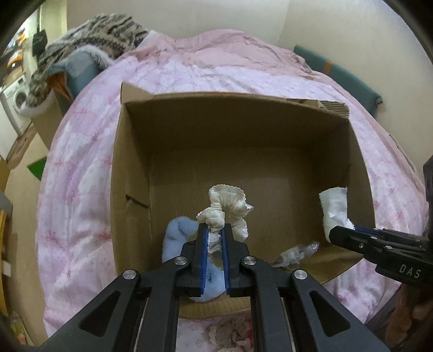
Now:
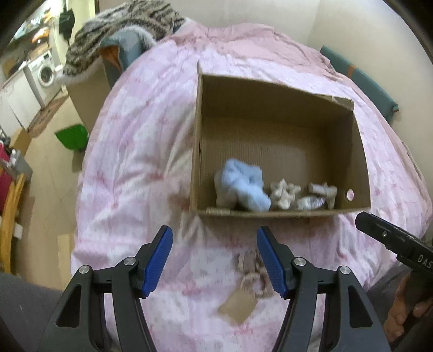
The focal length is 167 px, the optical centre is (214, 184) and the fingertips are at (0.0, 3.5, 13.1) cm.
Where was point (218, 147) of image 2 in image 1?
[170, 195]
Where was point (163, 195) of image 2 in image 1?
[111, 264]
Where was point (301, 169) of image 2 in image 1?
[284, 206]
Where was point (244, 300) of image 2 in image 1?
out of view
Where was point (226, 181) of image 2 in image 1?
[167, 254]
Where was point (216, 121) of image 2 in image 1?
[165, 159]
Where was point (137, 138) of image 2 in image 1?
[82, 187]
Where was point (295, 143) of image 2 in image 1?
[273, 172]
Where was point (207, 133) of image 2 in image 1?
[155, 177]
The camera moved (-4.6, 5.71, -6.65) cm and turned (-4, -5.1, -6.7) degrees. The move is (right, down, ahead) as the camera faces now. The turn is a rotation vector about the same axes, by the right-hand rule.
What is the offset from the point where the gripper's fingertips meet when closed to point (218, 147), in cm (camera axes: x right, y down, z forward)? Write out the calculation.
Match in image 1: (170, 195)
Lens distortion: small
Without the rotation = (170, 195) rotated by (4, 5.1, 6.7) degrees = (185, 179)
Shift in x = 185 − 218 = -33 px
Pixels from centre = 185 − 214 = -29 px
Depth = (focal length × move right − pixels from centre × move ahead) ÷ shift = (167 × (-4.6) − (-29) × (-6.65)) ÷ (-33) = (-768.2 − 192.85) ÷ (-33) = -961.05 ÷ (-33) = 29.1 cm
Right of the camera = (x − centre x) × depth ÷ focal length = (218 − 214) × 29.1 ÷ 167 = 0.7 cm
Down from the camera = (y − centre y) × depth ÷ focal length = (147 − 184) × 29.1 ÷ 167 = -6.4 cm
Offset = (right, down, depth) − fingertips = (0.7, -6.4, 29.1) − (0.0, 3.5, 13.1) = (0.7, -9.9, 16.0) cm
Would closing now pinch that exact spot? no
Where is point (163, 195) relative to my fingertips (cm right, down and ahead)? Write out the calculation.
Match in image 1: (111, 264)
Lens distortion: too large to triangulate
Depth by eye ≈ 24.8 cm
Right of the camera ≈ -7.9 cm
Down from the camera ≈ 1.7 cm
Offset = (right, down, depth) − fingertips = (-7.9, 1.7, 24.8) − (0.0, 3.5, 13.1) = (-7.9, -1.8, 11.7) cm
Would closing now pinch that exact spot? no
